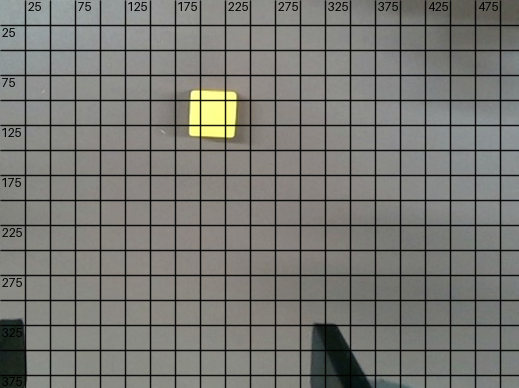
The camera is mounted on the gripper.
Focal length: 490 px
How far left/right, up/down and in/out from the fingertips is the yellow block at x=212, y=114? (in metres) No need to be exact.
right by 0.02 metres, up by 0.06 metres and forward by 0.38 metres
